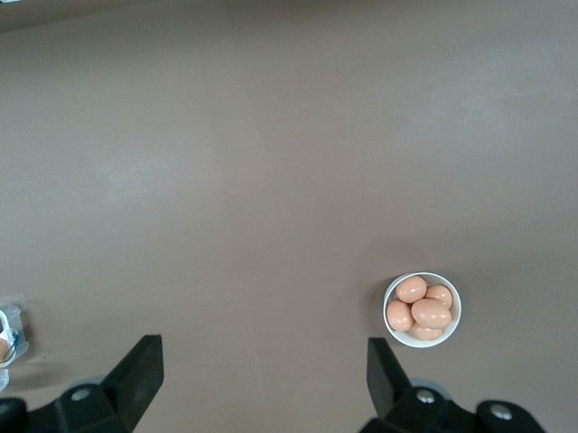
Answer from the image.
Can the hand, opened 10 centimeters, get around the egg at pixel (412, 289)? Answer yes or no.
Answer:
Yes.
So how far is the white bowl at pixel (432, 279) from the egg at pixel (412, 289)?
Answer:
4 centimeters.
